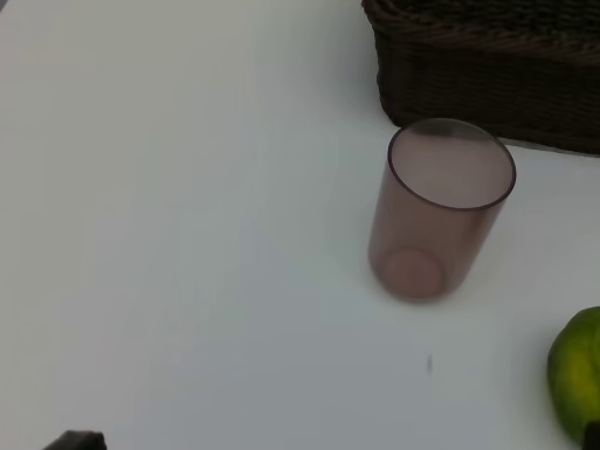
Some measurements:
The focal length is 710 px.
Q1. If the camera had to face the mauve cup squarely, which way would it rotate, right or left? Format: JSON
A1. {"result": "right"}

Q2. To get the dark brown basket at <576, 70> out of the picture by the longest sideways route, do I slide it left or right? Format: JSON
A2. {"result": "left"}

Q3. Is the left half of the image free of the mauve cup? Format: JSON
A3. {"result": "yes"}

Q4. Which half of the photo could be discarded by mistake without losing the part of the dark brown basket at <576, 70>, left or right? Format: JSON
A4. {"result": "left"}

